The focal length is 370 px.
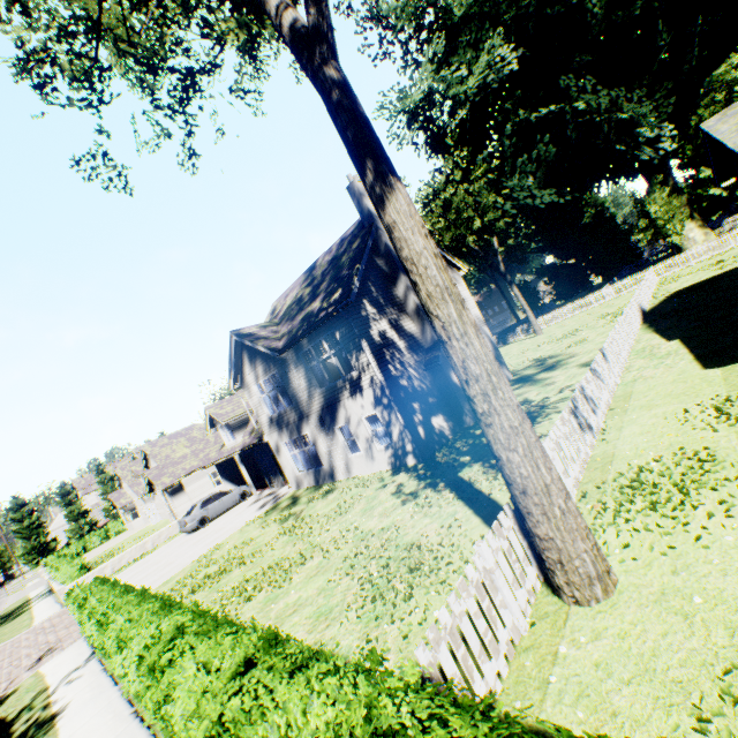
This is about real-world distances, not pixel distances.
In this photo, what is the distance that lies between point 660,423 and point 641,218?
3307 centimetres

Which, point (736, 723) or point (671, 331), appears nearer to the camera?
point (736, 723)

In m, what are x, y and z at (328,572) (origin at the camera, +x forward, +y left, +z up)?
(9.33, 1.03, -5.15)

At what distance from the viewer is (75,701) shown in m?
9.04

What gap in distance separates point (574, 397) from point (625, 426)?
1482 mm

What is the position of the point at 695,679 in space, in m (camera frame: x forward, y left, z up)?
(3.51, -3.11, -2.95)

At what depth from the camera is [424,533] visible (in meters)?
8.83

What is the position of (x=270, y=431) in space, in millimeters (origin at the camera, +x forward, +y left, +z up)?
(20922, 5590, -3563)

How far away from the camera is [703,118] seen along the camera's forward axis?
47281mm

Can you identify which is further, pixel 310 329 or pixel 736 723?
pixel 310 329

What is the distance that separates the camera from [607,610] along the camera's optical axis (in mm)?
4629

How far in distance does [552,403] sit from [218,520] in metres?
21.0

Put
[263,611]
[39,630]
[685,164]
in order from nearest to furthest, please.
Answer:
[263,611], [39,630], [685,164]

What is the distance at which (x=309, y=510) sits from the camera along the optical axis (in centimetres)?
1568

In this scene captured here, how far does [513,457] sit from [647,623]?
2.26 metres

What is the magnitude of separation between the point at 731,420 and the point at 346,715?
28.4 ft

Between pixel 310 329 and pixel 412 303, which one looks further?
pixel 412 303

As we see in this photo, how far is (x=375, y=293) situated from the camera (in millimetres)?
15898

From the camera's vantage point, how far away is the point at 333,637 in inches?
266

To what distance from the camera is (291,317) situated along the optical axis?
1922 centimetres

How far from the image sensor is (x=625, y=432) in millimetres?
8766

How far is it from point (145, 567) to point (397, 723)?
2353 cm

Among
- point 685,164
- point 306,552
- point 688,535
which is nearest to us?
point 688,535
